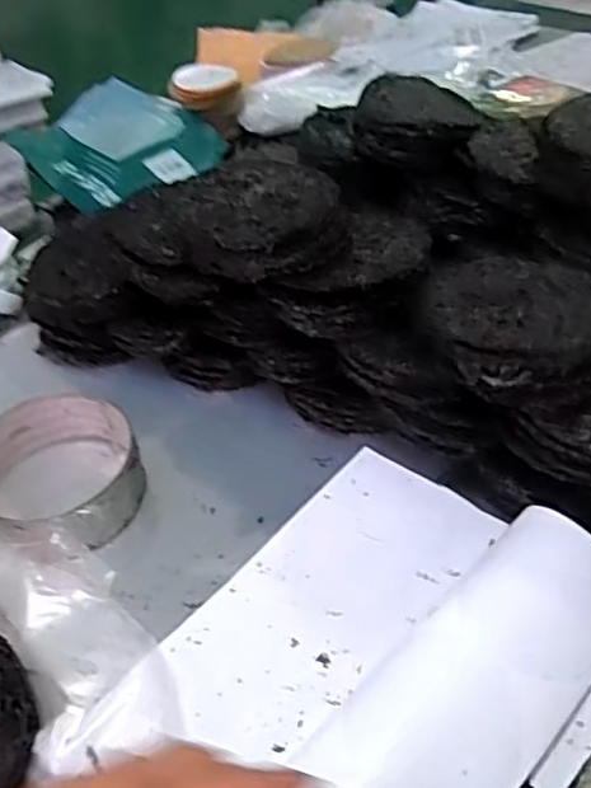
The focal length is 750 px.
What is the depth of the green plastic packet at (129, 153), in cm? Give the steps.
Edge pixels: (4, 137), (227, 148)
Actual span ≈ 45.4 cm
Span in the image = √((227 − 4)² + (148 − 137)²) = 223 px
Depth = focal length × actual span ÷ span in the image = 750 × 45.4 ÷ 223 = 152.7 cm
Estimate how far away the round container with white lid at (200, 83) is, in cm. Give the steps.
Edge pixels: (168, 86), (241, 86)
Actual span ≈ 15.4 cm
Span in the image = 241 − 168 = 73 px
Depth = focal length × actual span ÷ span in the image = 750 × 15.4 ÷ 73 = 158.2 cm
